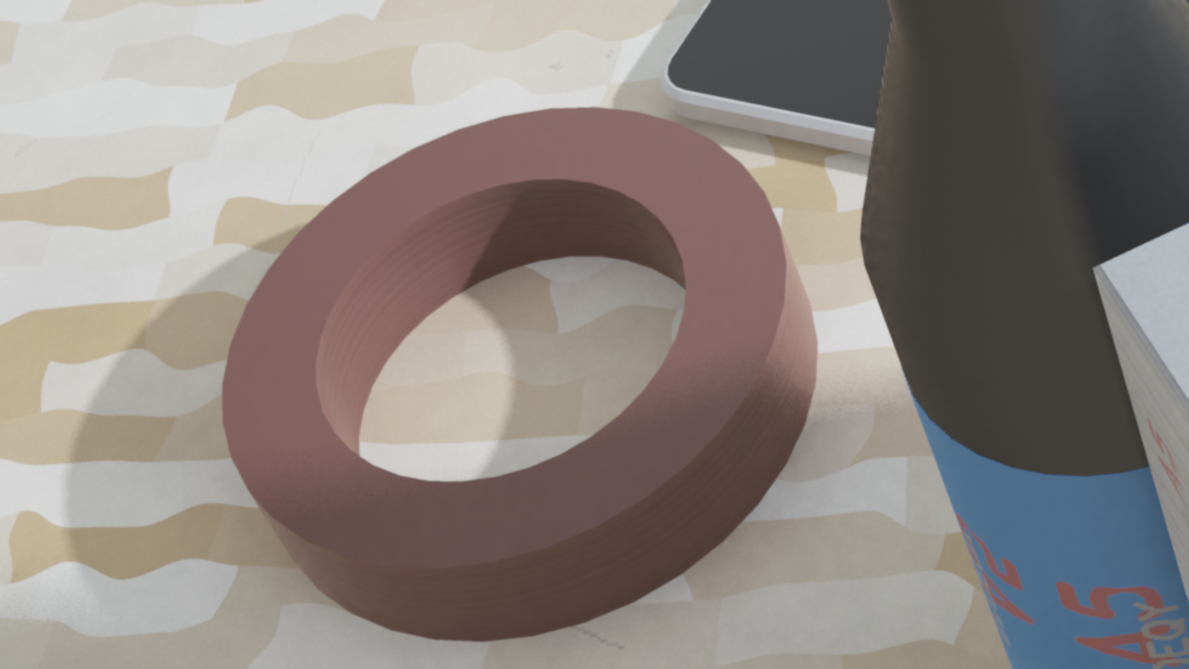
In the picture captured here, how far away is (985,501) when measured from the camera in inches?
17.02

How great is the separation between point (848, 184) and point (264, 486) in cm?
13.5

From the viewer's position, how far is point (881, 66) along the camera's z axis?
63.3 cm

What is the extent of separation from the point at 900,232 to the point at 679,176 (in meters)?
0.206

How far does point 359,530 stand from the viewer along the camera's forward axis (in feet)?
1.879

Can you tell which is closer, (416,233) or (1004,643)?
(1004,643)

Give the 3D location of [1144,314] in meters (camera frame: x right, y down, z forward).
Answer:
(0.066, -0.002, 0.367)

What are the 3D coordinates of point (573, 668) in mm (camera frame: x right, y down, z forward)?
(-4, 62, 567)

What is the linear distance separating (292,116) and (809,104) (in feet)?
0.419

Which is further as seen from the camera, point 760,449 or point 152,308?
point 152,308

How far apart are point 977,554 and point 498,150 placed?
20.3 cm

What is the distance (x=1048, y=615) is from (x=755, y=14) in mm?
237

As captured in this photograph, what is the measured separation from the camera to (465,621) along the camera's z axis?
573mm

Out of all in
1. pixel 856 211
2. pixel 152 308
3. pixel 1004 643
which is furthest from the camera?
pixel 152 308

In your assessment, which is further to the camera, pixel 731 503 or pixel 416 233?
pixel 416 233

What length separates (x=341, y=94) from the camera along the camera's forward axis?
27.26 inches

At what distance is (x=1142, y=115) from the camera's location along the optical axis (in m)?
0.383

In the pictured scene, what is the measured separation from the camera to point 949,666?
0.542m

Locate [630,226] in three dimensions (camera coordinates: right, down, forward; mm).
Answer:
(7, -22, 618)

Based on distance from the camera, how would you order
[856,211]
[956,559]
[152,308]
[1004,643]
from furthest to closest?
[152,308]
[856,211]
[956,559]
[1004,643]

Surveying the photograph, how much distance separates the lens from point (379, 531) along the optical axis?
0.571 meters

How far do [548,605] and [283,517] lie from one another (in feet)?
0.178

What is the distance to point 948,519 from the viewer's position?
563 millimetres
